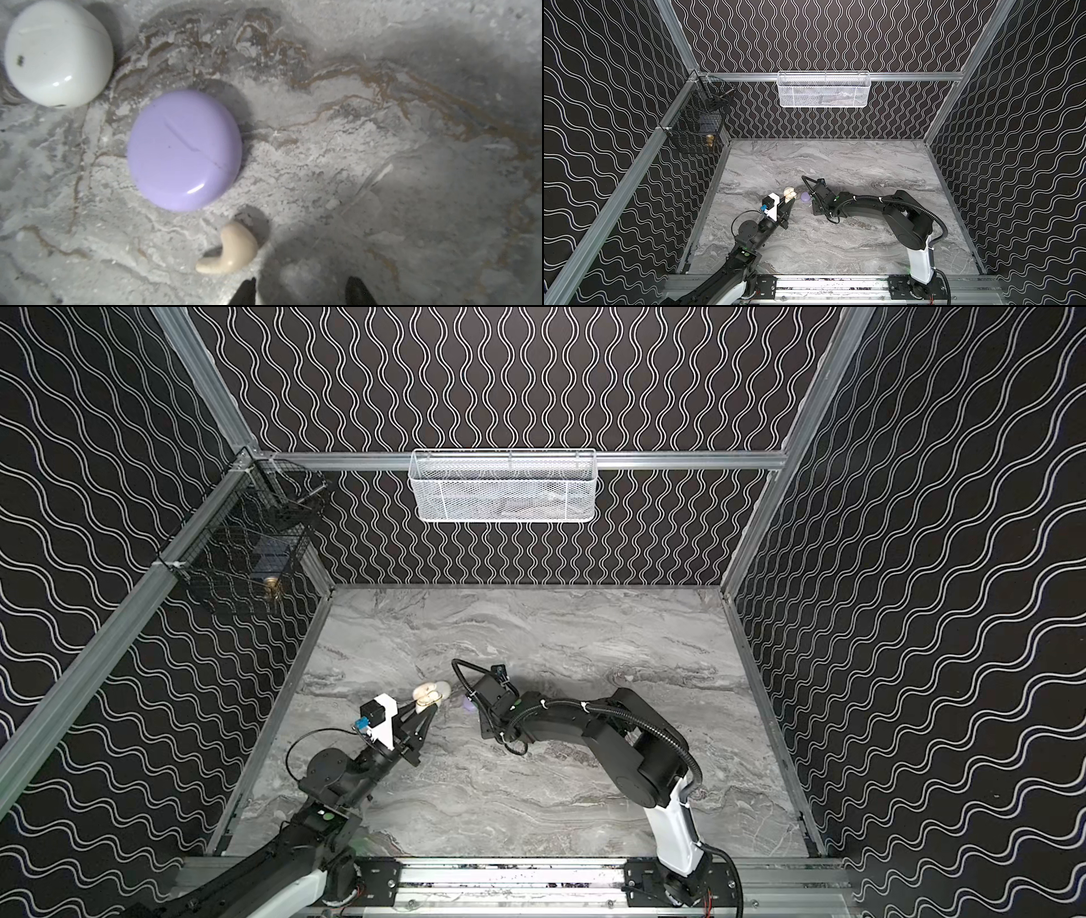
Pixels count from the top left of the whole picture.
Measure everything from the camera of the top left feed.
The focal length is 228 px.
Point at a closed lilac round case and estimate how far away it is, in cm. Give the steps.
Position in the image: (184, 151)
Endpoints: (137, 188), (229, 113)
Apparent span = √((229 − 137)² + (188 − 113)²) = 119 px
Physical span ≈ 4.8 cm
Depth = focal length × physical span ÷ apparent span = 228 × 4.8 ÷ 119 = 9.2 cm
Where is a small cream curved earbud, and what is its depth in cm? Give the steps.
Position in the image: (229, 249)
Endpoints: (214, 275), (248, 228)
Apparent span = √((248 − 214)² + (275 − 228)²) = 58 px
Physical span ≈ 2.5 cm
Depth = focal length × physical span ÷ apparent span = 228 × 2.5 ÷ 58 = 9.8 cm
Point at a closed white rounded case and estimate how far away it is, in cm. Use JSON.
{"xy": [58, 51], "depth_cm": 10.5}
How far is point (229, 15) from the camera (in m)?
0.117
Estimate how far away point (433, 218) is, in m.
0.096
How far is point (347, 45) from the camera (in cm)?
10.7
